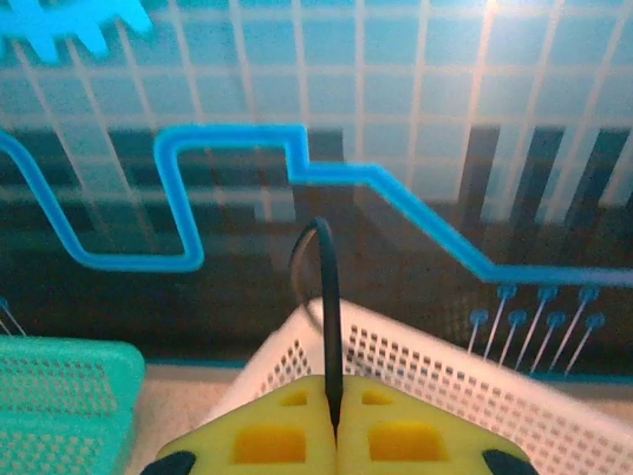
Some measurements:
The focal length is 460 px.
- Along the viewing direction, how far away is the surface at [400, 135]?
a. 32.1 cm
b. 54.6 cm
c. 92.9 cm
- a. 32.1 cm
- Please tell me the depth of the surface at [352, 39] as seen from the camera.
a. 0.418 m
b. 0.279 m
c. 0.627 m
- b. 0.279 m
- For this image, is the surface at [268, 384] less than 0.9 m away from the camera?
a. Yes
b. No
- a. Yes
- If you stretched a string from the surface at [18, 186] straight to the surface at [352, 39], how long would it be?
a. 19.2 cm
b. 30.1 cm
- b. 30.1 cm
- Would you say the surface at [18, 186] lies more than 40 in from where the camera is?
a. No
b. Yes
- a. No
